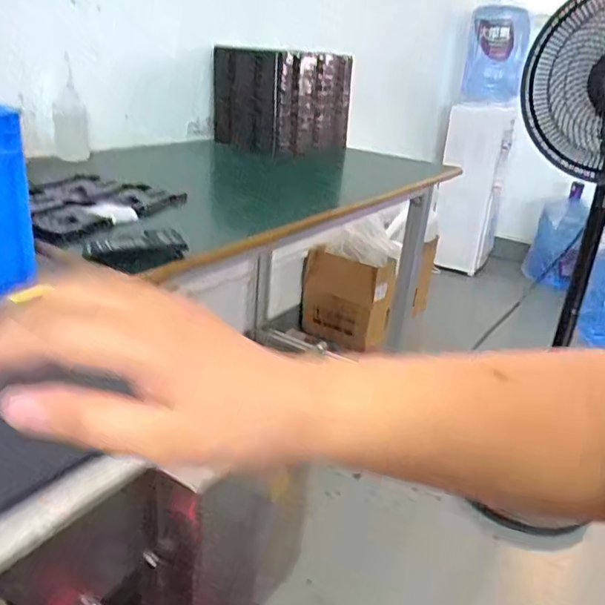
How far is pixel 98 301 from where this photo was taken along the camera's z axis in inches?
8.86

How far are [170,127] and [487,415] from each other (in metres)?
1.339

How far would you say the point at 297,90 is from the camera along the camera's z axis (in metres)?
1.307

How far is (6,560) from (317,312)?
5.853 ft

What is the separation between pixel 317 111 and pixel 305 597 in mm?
1068

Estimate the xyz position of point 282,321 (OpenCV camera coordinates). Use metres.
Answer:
(-0.076, 0.071, 2.118)

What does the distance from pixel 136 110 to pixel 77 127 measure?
33.7 cm

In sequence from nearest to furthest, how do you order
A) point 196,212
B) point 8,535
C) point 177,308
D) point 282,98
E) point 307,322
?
point 177,308 < point 8,535 < point 282,98 < point 196,212 < point 307,322

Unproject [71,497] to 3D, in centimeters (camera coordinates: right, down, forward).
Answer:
(-11.2, 9.5, 27.6)

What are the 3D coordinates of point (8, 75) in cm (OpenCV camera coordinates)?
(-53.5, -41.2, 103.0)

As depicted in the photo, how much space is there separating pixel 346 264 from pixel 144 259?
1394 mm

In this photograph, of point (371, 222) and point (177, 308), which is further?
point (371, 222)

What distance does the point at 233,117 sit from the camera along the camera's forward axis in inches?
53.76

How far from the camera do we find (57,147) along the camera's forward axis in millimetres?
1100

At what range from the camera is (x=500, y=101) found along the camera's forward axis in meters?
2.324

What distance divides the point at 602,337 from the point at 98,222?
1936 millimetres

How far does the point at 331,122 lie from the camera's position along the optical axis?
142.2 centimetres

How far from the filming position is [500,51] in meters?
2.217

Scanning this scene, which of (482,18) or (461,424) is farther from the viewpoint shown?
(482,18)

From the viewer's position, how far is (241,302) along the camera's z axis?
64.37 inches

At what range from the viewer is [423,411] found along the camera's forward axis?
262 mm

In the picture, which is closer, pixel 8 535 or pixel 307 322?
pixel 8 535

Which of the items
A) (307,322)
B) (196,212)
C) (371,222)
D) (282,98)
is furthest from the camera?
(307,322)
